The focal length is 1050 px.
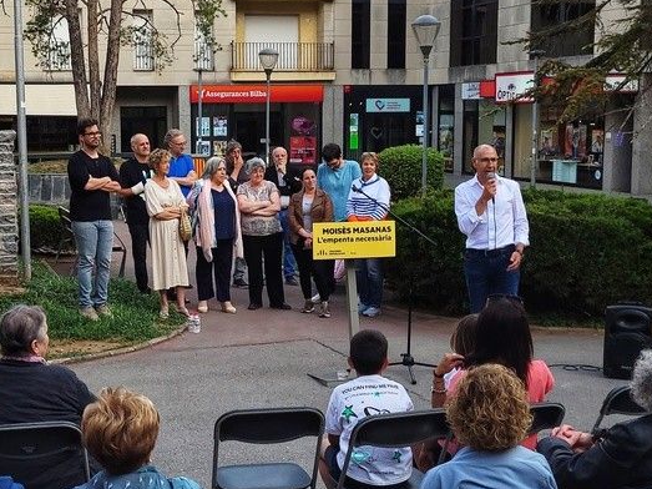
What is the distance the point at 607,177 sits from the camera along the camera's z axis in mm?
33919

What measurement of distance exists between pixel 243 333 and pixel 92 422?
753 centimetres

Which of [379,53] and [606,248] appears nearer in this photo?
[606,248]

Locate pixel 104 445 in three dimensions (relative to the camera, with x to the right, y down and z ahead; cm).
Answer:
(-76, 69, 353)

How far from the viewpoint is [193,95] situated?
38327mm

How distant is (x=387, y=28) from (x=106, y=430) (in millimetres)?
38964

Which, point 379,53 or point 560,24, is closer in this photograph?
point 560,24

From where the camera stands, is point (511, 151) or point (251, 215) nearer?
point (251, 215)

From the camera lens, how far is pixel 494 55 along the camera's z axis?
129 ft

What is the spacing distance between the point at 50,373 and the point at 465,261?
18.5 ft

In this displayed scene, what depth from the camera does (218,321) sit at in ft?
38.3

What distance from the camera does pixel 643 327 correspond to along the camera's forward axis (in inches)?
348

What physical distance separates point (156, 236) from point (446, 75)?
32149 millimetres

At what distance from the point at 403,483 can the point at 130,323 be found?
6147 millimetres

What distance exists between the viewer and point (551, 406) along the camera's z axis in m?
5.12

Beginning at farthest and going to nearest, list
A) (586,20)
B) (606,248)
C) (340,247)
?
(586,20) → (606,248) → (340,247)

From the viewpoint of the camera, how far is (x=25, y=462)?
472 centimetres

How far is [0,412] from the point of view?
4924mm

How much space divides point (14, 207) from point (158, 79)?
86.3ft

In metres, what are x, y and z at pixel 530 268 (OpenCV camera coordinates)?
(2.21, 0.27, 11.67)

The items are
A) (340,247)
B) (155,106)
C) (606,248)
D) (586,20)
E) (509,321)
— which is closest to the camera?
(509,321)

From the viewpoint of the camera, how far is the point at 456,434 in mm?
3926

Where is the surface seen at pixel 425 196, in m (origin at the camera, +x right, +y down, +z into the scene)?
(1.29, -0.62, 13.91)
